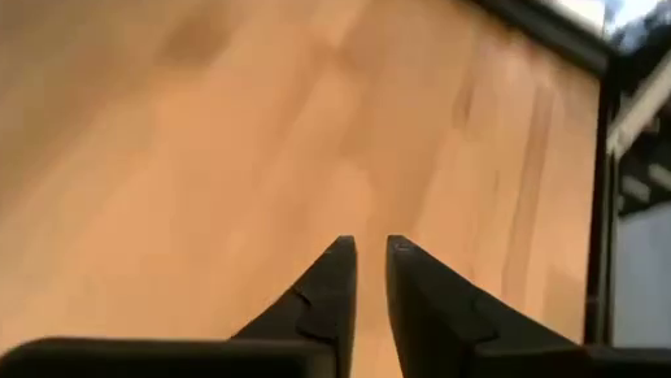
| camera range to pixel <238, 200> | 33.4 cm. |
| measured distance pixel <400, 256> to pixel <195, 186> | 26.4 cm. |
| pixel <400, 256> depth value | 9.3 cm. |
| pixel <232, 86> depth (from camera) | 37.4 cm. |
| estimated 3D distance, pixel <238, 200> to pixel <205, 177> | 3.2 cm. |
